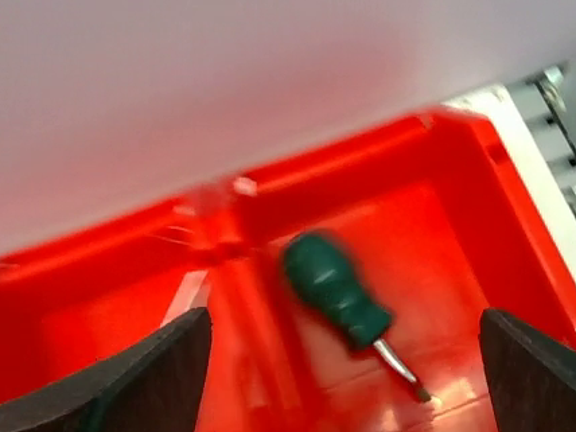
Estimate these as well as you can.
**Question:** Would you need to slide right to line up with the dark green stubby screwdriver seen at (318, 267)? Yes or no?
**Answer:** No

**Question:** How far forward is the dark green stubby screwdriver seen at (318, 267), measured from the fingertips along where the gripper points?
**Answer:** Roughly 0.076 metres

